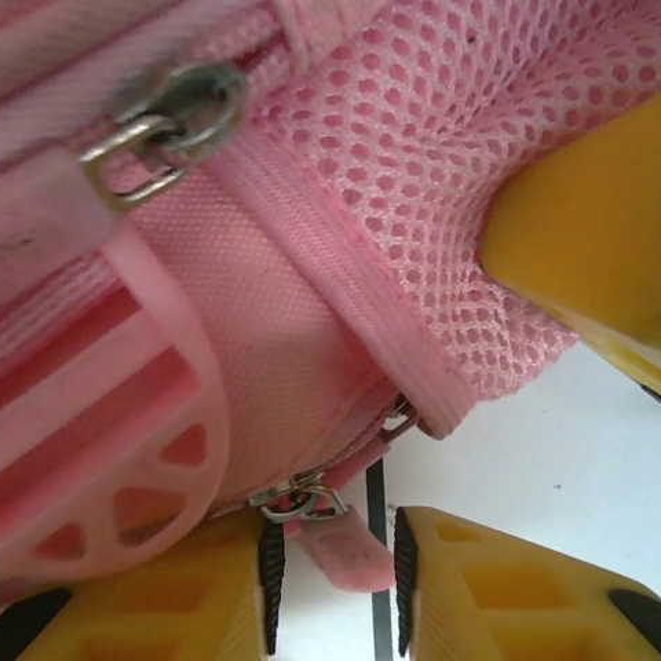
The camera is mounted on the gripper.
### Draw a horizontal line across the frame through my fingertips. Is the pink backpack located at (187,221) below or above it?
Above

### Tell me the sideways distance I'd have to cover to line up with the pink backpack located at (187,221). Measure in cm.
Left 2 centimeters

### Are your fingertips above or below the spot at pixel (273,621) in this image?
Above

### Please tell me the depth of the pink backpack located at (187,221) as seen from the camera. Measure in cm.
7 centimeters

